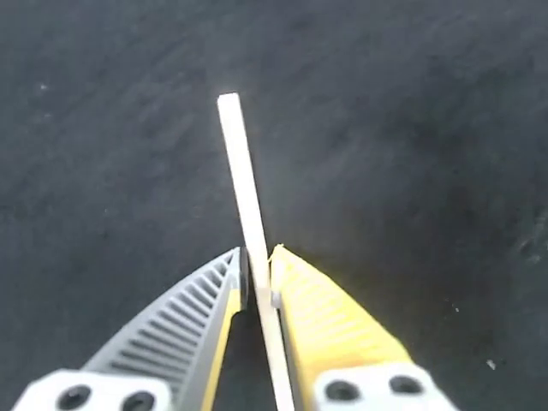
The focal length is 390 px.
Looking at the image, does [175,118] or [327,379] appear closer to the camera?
[327,379]

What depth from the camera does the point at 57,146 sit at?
4.64 inches

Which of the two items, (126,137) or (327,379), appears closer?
(327,379)

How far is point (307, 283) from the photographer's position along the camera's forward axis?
0.11 m

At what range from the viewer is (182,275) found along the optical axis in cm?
13.1

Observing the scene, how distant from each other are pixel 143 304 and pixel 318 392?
0.265ft

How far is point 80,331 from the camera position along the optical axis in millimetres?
137

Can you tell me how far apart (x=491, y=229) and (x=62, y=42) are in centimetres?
14.0

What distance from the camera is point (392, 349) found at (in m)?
0.09

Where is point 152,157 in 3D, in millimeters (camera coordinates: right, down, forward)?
(-34, -14, 119)

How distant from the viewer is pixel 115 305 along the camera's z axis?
0.440ft

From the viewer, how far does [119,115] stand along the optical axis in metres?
0.12

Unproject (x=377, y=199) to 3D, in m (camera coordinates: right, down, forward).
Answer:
(0.036, 0.000, 0.122)

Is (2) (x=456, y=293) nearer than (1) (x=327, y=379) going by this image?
No

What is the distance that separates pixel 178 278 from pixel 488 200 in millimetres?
103

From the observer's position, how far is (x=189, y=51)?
0.11 meters

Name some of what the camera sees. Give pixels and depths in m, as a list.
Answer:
- pale wooden chopstick [244,179]: 0.121 m

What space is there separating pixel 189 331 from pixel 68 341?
0.237ft
